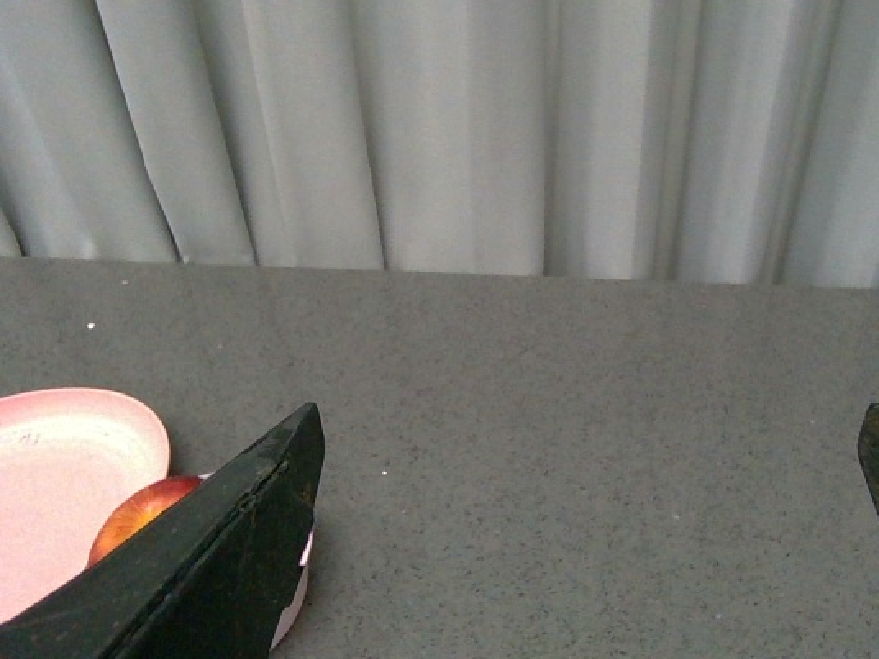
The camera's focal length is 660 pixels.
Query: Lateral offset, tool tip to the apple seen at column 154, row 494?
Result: left: 19.7 cm
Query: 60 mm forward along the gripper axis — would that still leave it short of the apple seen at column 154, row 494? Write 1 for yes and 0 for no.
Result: 1
